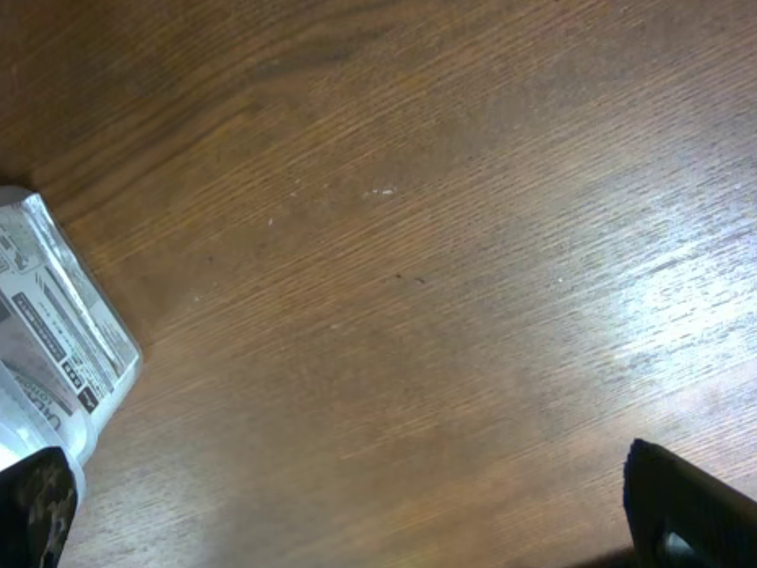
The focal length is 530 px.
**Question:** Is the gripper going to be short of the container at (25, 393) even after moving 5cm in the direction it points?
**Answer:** yes

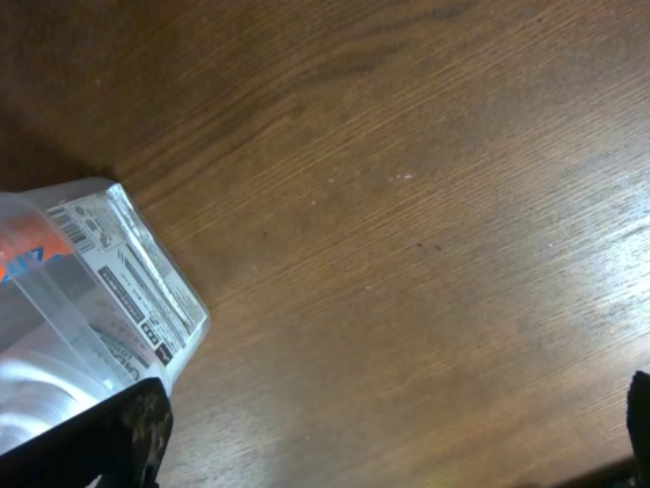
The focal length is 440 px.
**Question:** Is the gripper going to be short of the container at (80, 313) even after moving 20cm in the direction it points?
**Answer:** no

